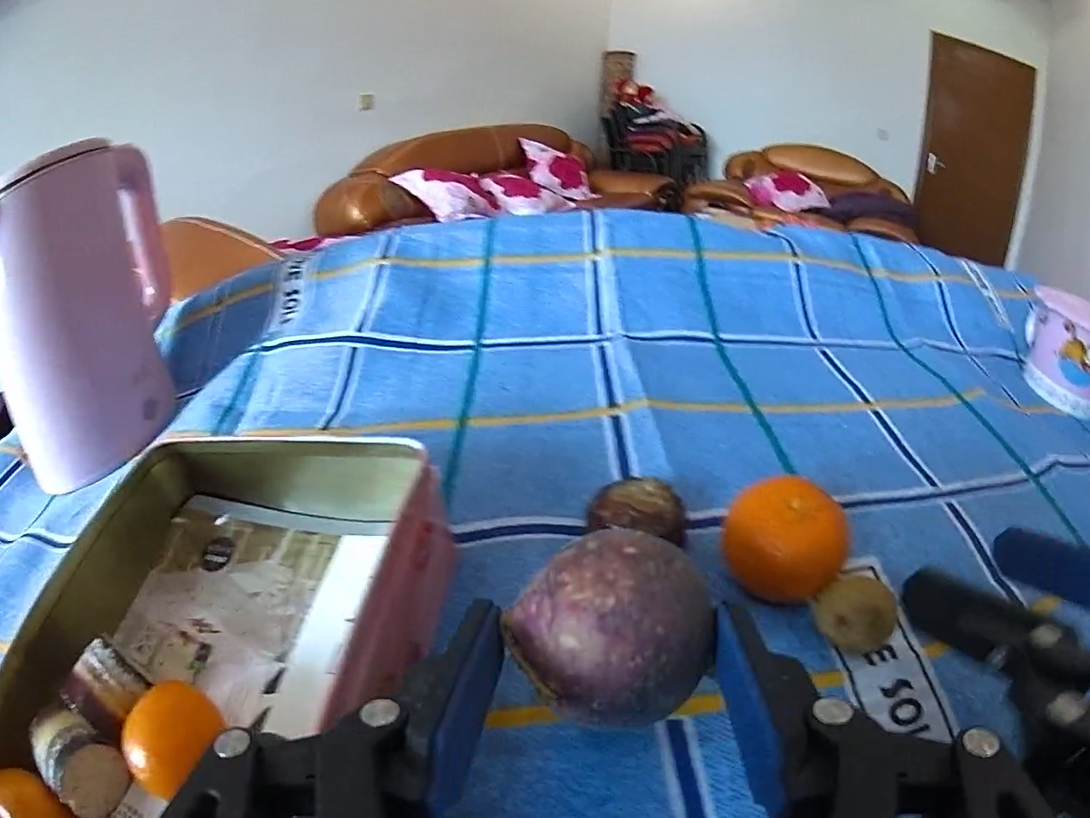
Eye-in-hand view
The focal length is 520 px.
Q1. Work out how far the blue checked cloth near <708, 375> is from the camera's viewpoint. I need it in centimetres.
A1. The range from the camera to the blue checked cloth near <708, 375> is 29.4 cm.

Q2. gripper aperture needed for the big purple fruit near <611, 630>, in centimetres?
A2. A gripper closing on the big purple fruit near <611, 630> needs an opening of about 4.3 cm.

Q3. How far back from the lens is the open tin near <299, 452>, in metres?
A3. The distance between the lens and the open tin near <299, 452> is 0.172 m.

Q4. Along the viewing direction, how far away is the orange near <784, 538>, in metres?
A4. In this image, the depth of the orange near <784, 538> is roughly 0.160 m.

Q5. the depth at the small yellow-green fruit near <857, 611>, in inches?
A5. In this image, the depth of the small yellow-green fruit near <857, 611> is roughly 5.8 in.

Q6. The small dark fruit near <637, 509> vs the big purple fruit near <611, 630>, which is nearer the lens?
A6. Of the small dark fruit near <637, 509> and the big purple fruit near <611, 630>, nearest the camera position is the big purple fruit.

